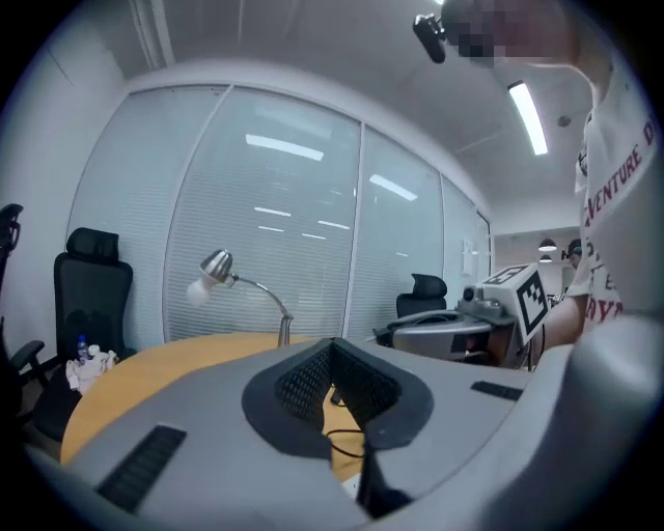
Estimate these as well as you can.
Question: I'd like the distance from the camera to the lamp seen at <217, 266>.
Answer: 26.1 cm

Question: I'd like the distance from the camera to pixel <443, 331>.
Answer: 11.8 cm

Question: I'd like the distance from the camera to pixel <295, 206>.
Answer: 85.8 cm

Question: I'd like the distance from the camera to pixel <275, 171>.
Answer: 81.3 cm

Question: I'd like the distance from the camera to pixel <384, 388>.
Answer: 5.5 cm

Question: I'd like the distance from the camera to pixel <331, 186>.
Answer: 94.7 cm

